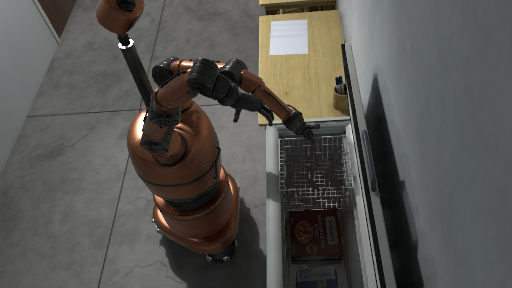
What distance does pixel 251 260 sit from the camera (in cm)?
247.0

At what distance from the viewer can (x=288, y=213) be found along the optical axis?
2503 mm

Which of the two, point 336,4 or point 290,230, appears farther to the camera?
point 336,4

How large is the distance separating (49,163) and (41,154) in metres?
0.120

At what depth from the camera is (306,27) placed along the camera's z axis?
249.8 cm

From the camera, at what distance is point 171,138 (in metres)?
1.656

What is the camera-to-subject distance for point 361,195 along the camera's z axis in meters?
1.715

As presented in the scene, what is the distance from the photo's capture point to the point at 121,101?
132.38 inches

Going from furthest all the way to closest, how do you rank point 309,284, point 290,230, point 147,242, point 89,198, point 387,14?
point 89,198, point 147,242, point 290,230, point 309,284, point 387,14

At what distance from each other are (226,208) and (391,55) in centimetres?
124.6

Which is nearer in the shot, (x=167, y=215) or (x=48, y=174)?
(x=167, y=215)

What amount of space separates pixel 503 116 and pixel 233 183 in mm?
1929

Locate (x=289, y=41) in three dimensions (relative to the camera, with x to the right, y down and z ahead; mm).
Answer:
(187, -573, 2439)

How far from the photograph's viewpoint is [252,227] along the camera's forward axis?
2595 mm

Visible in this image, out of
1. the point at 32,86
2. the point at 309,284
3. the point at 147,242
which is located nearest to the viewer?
the point at 309,284

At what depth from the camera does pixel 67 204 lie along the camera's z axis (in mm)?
2832

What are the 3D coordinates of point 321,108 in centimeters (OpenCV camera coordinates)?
(31.7, -17.2, 211.4)

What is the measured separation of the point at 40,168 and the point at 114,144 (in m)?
0.526

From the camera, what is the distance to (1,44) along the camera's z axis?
3120 millimetres

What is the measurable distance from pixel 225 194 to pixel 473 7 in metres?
1.632

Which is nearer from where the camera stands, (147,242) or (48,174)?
(147,242)

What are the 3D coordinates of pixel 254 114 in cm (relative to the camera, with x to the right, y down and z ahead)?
(-1.1, -21.2, 313.9)

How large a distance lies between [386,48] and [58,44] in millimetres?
3352
